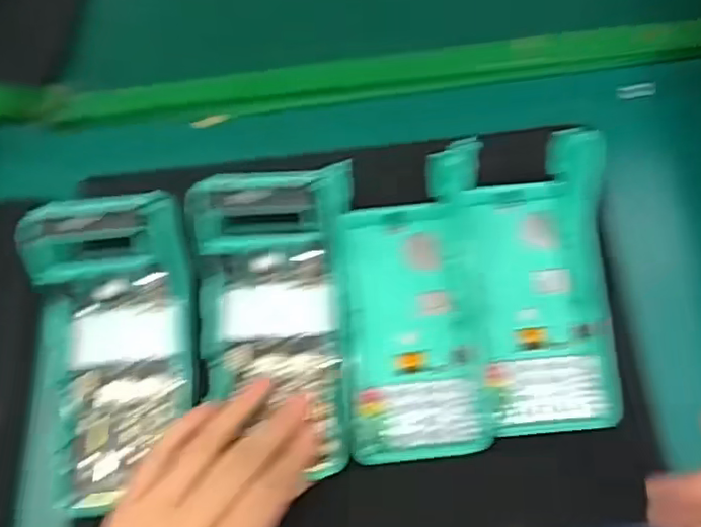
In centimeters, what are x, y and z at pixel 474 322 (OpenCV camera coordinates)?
(7.6, 3.6, 37.3)

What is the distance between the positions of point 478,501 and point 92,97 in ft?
1.503

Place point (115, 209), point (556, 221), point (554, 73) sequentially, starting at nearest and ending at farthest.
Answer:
point (115, 209) < point (556, 221) < point (554, 73)

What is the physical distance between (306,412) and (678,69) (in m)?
0.332

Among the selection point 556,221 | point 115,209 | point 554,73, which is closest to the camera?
point 115,209

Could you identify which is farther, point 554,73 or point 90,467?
point 554,73

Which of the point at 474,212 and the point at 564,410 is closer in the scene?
the point at 564,410

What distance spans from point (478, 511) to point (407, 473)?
0.070 m

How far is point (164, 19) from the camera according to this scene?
502 mm

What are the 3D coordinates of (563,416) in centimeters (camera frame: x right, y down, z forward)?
(12.3, 8.8, 35.2)

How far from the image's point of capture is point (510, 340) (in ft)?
1.208

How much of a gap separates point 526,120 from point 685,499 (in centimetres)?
30.5

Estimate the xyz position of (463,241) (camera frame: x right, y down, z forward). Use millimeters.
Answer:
(71, -14, 386)

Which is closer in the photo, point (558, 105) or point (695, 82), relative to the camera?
point (695, 82)

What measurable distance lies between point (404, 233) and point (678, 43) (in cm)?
22.3

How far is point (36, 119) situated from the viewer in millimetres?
416

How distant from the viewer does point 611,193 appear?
0.459 meters

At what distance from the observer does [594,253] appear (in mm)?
365

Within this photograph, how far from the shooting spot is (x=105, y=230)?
33.7 centimetres

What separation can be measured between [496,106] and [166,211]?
0.868 feet

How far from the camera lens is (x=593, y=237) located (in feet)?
1.202

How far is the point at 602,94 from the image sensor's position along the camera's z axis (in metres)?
0.440

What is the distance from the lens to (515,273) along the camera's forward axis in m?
0.378
